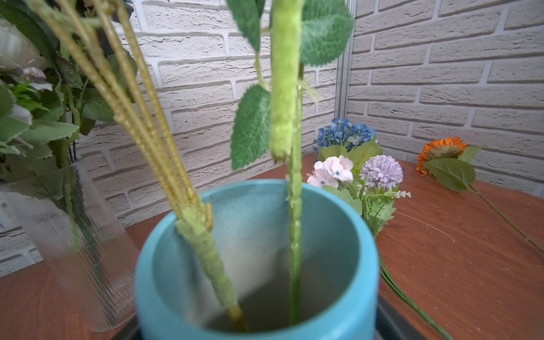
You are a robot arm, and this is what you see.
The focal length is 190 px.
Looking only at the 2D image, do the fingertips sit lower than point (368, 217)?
Yes.
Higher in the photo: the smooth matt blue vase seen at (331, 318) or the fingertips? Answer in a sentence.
In the photo, the fingertips appear higher than the smooth matt blue vase seen at (331, 318).
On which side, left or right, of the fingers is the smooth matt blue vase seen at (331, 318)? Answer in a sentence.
To center on the smooth matt blue vase seen at (331, 318), the arm must translate right.
